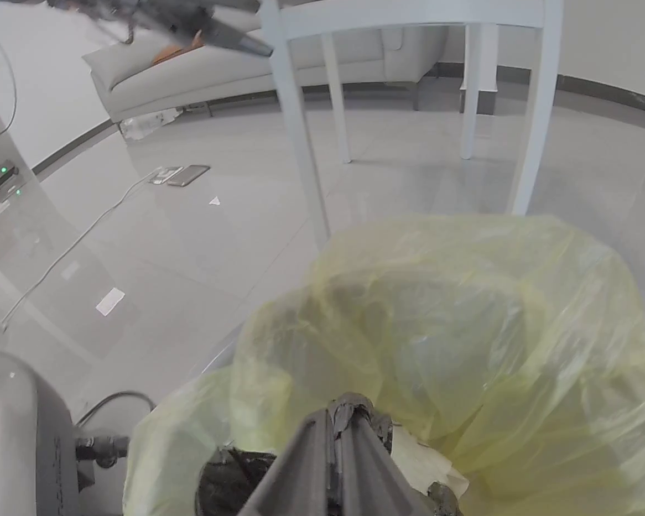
| lens-to-surface at (142, 68) distance | 180.8 centimetres |
| depth order the surface at (483, 307) vs the surface at (139, 222) - farther | the surface at (139, 222) |
| the surface at (76, 325) distance from the surface at (483, 307) | 74.9 centimetres |
| lens-to-surface at (479, 281) distance | 13.0 centimetres |
| the surface at (76, 325) depth | 51.1 centimetres |
| the surface at (435, 328) or the surface at (500, 191) farther away | the surface at (500, 191) |
| the surface at (479, 281) / the surface at (435, 328) distance | 3.4 centimetres |
| range the surface at (139, 222) to the surface at (142, 68) | 193.5 centimetres |
